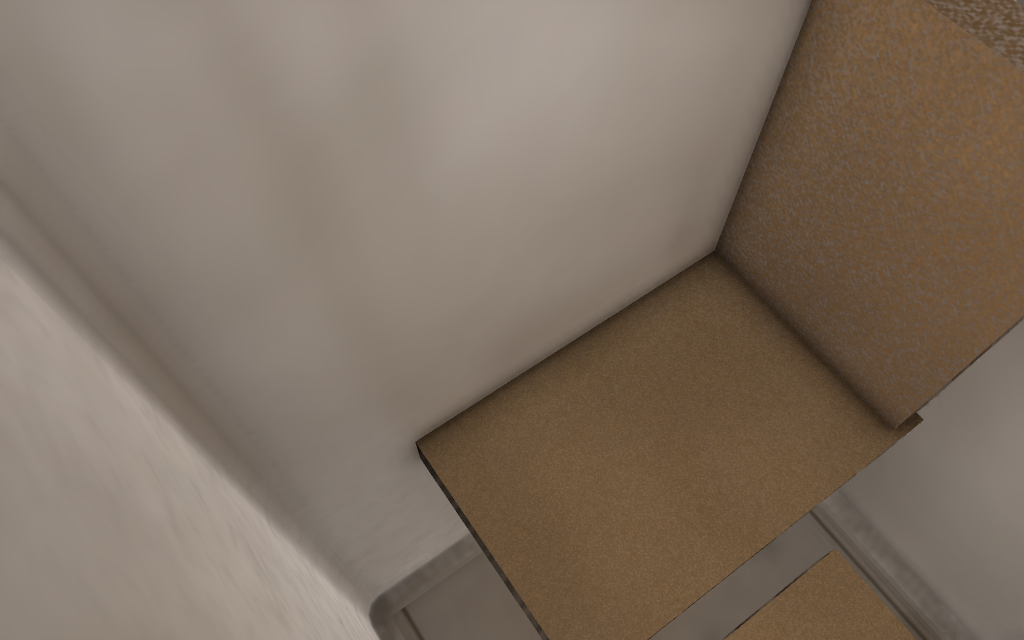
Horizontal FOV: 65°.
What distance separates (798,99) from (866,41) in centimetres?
9.4

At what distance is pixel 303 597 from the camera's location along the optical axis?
0.61 meters

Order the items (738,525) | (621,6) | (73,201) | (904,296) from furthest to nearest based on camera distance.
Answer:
(738,525)
(904,296)
(621,6)
(73,201)

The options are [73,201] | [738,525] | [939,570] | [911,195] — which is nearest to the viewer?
[73,201]

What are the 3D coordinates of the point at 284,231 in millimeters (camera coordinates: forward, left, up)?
(458, 129, 50)

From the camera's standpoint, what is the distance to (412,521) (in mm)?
1009

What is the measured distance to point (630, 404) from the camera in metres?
0.83

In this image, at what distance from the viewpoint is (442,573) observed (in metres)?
1.22

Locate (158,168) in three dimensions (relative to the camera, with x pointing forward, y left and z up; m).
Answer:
(0.373, 0.164, 0.070)

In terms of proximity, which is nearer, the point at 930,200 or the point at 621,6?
the point at 621,6

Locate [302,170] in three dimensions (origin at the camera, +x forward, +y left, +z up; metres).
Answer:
(0.430, 0.112, 0.080)

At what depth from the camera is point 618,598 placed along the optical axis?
29.16 inches

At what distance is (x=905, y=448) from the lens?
3.479 feet

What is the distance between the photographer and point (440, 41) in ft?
1.38

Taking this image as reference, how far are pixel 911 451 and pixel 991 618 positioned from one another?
0.27 meters

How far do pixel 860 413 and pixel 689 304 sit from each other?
20.8 cm

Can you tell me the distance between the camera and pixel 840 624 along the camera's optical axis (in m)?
0.73

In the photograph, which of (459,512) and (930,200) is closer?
(930,200)

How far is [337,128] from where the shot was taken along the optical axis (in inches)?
16.62

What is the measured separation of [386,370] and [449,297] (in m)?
0.09

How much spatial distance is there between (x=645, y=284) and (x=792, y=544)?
0.60 m

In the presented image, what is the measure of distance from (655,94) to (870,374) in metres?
0.40
